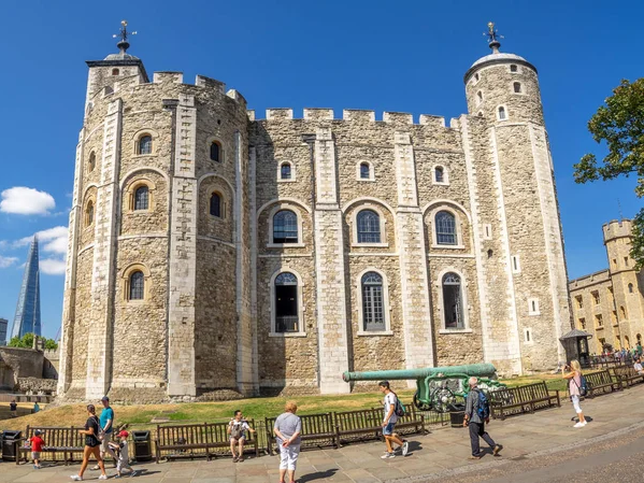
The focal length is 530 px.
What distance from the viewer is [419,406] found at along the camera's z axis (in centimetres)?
1611

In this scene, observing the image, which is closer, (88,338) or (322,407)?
(322,407)

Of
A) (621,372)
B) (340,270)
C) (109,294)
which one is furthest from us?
(340,270)

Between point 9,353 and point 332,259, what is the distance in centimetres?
3516

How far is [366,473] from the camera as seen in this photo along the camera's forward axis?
9.71 metres

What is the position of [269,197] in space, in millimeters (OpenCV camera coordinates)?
(-2729, -2283, 27591)

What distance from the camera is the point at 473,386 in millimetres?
10519

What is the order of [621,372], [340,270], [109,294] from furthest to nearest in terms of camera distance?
1. [340,270]
2. [109,294]
3. [621,372]

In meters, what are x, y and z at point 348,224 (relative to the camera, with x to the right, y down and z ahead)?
(1.40, -0.90, 27.85)

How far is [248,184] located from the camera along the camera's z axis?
90.1 ft

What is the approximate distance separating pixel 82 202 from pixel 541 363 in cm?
2407

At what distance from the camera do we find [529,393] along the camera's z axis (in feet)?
50.3

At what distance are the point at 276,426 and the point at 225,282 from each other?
603 inches

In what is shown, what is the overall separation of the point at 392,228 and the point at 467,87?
11.5 m

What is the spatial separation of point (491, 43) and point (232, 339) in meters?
24.1

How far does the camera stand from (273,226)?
2745 cm

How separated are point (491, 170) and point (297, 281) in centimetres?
1305

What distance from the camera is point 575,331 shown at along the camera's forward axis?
26.4 m

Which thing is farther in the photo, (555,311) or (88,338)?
(555,311)

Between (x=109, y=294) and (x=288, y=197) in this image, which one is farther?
(x=288, y=197)

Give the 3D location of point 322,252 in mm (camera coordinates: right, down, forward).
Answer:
(0, 539, 26719)

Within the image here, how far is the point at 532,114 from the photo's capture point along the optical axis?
3073 centimetres

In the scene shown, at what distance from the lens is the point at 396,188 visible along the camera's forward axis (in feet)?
94.5
